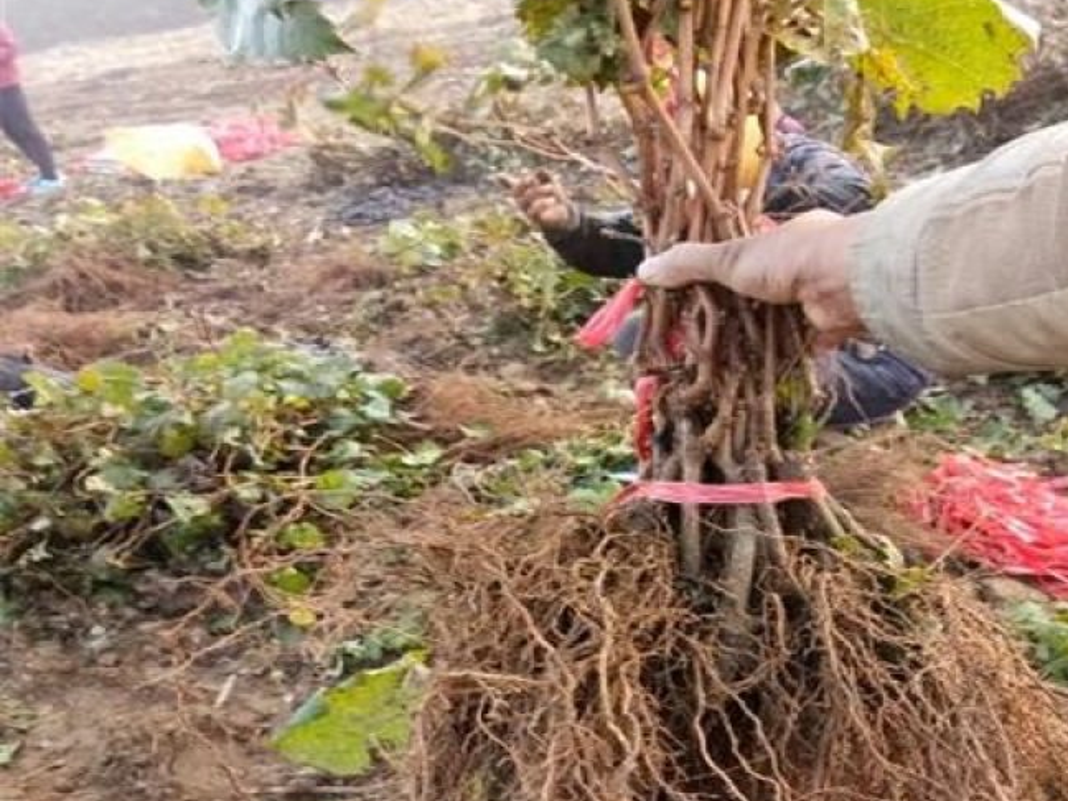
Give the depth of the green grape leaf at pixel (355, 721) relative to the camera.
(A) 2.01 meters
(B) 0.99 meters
A
